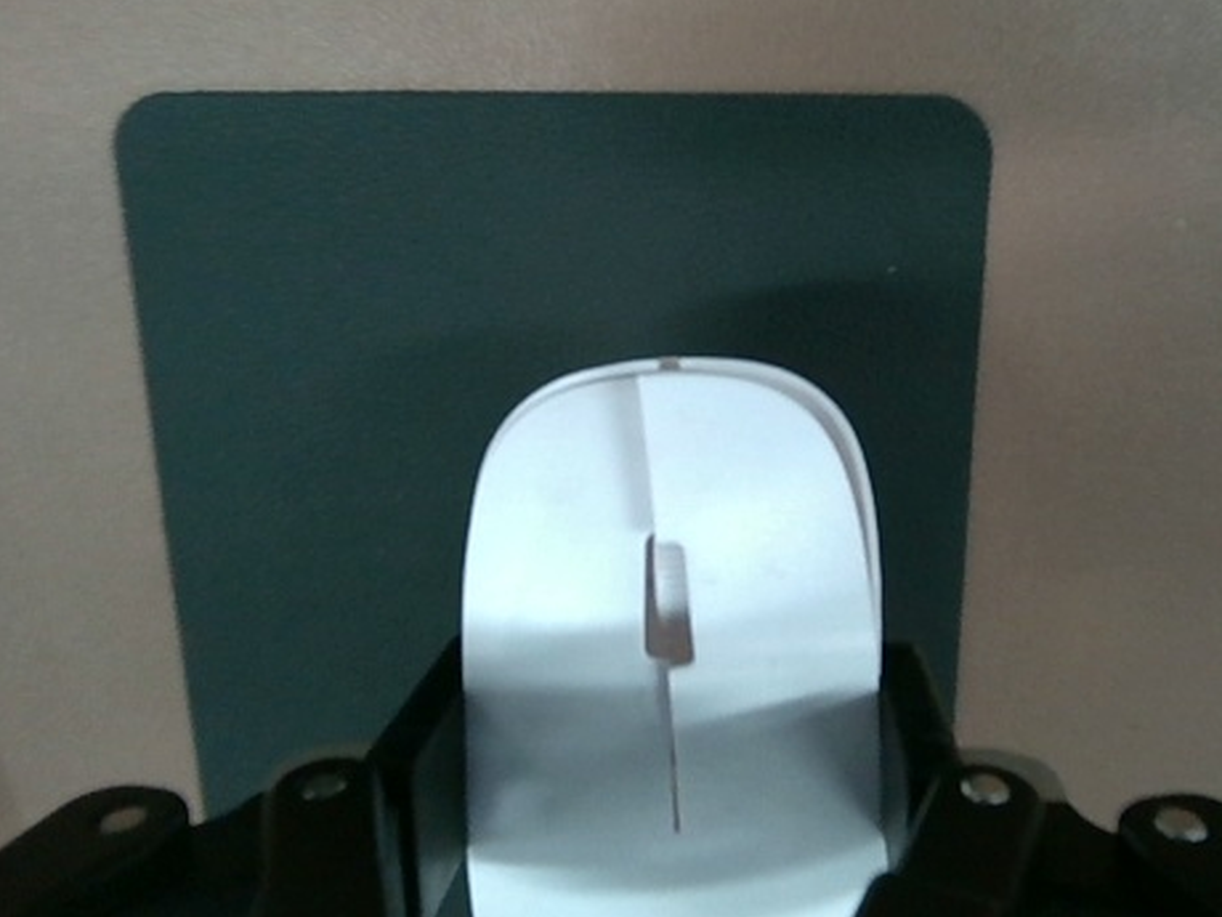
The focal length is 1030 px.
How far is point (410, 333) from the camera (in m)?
0.199
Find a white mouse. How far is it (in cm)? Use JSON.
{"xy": [670, 591], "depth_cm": 13.3}
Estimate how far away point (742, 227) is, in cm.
19.6
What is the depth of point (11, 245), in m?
0.195
